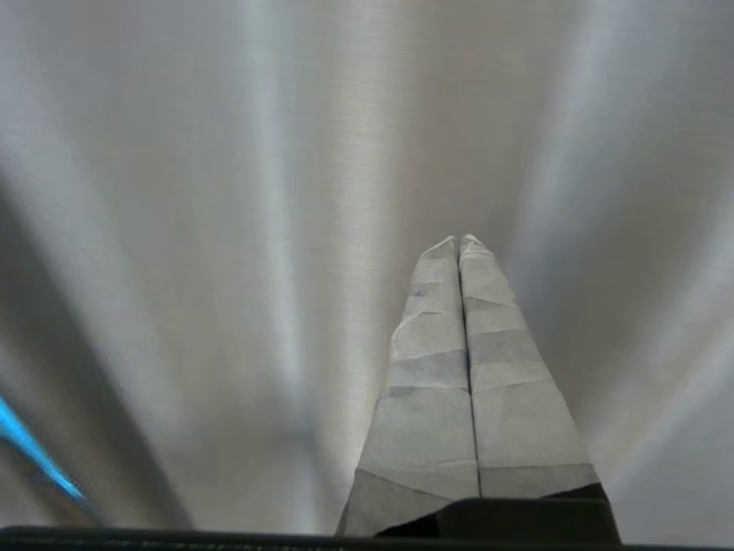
1. How far back from the lens is point <638, 358>? Use a full sentence.
Measured from the camera, point <638, 358> is 24.5 cm away.
2. is the camera less than 20 cm away from point <576, 330>
Answer yes or no.
no
3. What is the true 3D distance from point <650, 318> to point <648, 334>? Use a full sentence.
In the real scene, point <650, 318> and point <648, 334> are separated by 1.0 cm, point to point.
4. What depth does the camera see point <650, 318> at? Use a full sentence.
The range from the camera to point <650, 318> is 22.9 cm.
5. Q: distance between point <576, 330> and point <638, 358>? Use a full sentence.
Taking depth into account, point <576, 330> and point <638, 358> are 3.7 cm apart.
6. Distance of point <553, 278> from the lens? Use a full sentence.
From the lens, point <553, 278> is about 23.1 cm away.
7. How far is point <648, 334> from where the picture was taken? Use a full sentence.
In this image, the depth of point <648, 334> is roughly 23.5 cm.
8. Can you tell how far point <556, 272> is from the camera? Use a full sentence.
From the lens, point <556, 272> is about 22.9 cm away.
